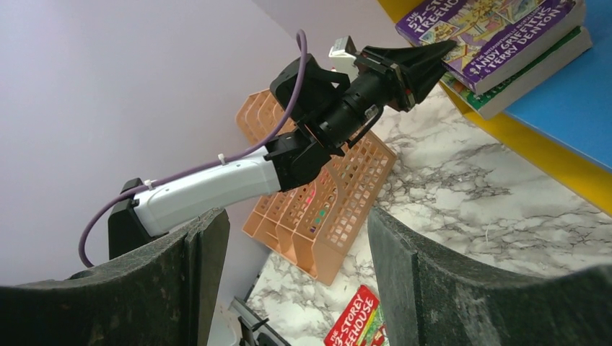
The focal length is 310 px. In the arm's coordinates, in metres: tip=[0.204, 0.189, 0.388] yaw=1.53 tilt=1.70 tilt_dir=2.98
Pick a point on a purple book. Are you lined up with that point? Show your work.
Purple book: pixel (504, 30)
Where the gripper would land if lowered vertically: below the image
Error right in the image ≈ 0.177 m
Error up in the image ≈ 0.294 m
Image right, in the arm's axes = (cos(yaw), sin(yaw)) = (cos(1.53), sin(1.53)) = (0.041, 0.999)
Image up, in the arm's axes = (-sin(yaw), cos(yaw)) = (-0.999, 0.041)
Move = error right × image right + error up × image up = 0.177 × (0.041, 0.999) + 0.294 × (-0.999, 0.041) = (-0.286, 0.189) m
New position = tip + move = (0.204, 0.189) + (-0.286, 0.189) = (-0.082, 0.378) m
Distance to move = √((-0.286)² + 0.189²) = 0.343 m
Lined up (within 0.02 m)? 0.343 ≥ 0.02, so no
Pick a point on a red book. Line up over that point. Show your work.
Red book: pixel (360, 328)
Where the gripper would land if lowered vertically: below the image
Error right in the image ≈ -0.220 m
Error up in the image ≈ 0.130 m
Image right, in the arm's axes = (cos(yaw), sin(yaw)) = (cos(1.53), sin(1.53)) = (0.041, 0.999)
Image up, in the arm's axes = (-sin(yaw), cos(yaw)) = (-0.999, 0.041)
Move = error right × image right + error up × image up = -0.220 × (0.041, 0.999) + 0.130 × (-0.999, 0.041) = (-0.139, -0.214) m
New position = tip + move = (0.204, 0.189) + (-0.139, -0.214) = (0.065, -0.025) m
Distance to move = √((-0.139)² + (-0.214)²) = 0.255 m
Lined up before moving (within 0.02 m)? 0.255 ≥ 0.02, so no
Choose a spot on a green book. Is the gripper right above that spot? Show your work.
Green book: pixel (489, 104)
Where the gripper would land if lowered vertically: below the image
Error right in the image ≈ 0.116 m
Error up in the image ≈ 0.243 m
Image right, in the arm's axes = (cos(yaw), sin(yaw)) = (cos(1.53), sin(1.53)) = (0.041, 0.999)
Image up, in the arm's axes = (-sin(yaw), cos(yaw)) = (-0.999, 0.041)
Move = error right × image right + error up × image up = 0.116 × (0.041, 0.999) + 0.243 × (-0.999, 0.041) = (-0.238, 0.126) m
New position = tip + move = (0.204, 0.189) + (-0.238, 0.126) = (-0.034, 0.315) m
Distance to move = √((-0.238)² + 0.126²) = 0.269 m
Lined up (within 0.02 m)? 0.269 ≥ 0.02, so no
